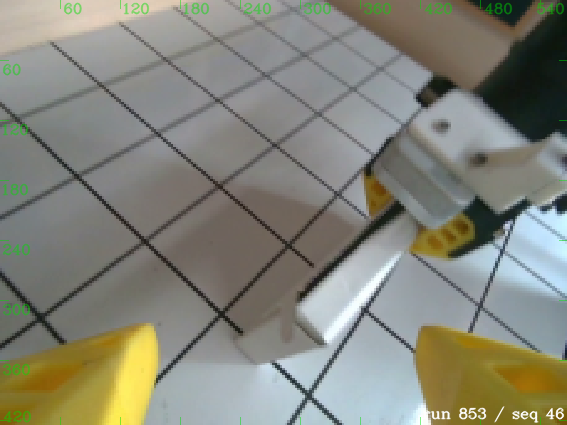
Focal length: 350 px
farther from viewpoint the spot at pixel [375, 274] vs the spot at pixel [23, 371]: The spot at pixel [375, 274]
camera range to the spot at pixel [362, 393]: 30cm
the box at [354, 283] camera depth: 20cm
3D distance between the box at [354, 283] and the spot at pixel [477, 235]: 8cm
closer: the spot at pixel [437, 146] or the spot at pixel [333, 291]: The spot at pixel [437, 146]
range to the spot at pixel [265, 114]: 47cm
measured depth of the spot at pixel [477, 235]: 21cm
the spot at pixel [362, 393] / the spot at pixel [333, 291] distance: 16cm
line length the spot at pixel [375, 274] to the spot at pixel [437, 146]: 9cm
